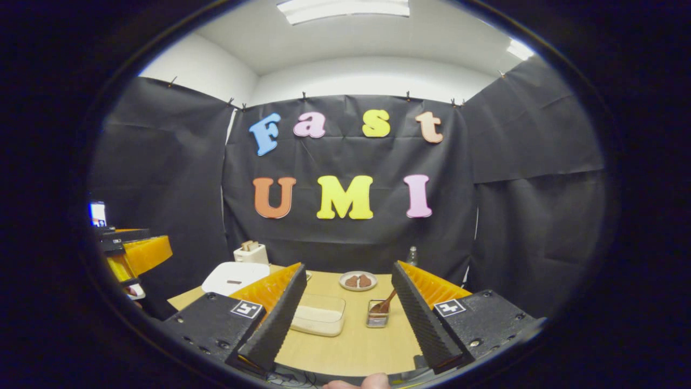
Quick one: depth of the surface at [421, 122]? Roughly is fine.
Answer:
approximately 113 cm
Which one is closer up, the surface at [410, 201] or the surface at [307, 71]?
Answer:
the surface at [410, 201]
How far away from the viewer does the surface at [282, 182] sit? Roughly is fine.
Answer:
approximately 110 cm
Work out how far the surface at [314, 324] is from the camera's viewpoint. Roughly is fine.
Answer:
approximately 41 cm
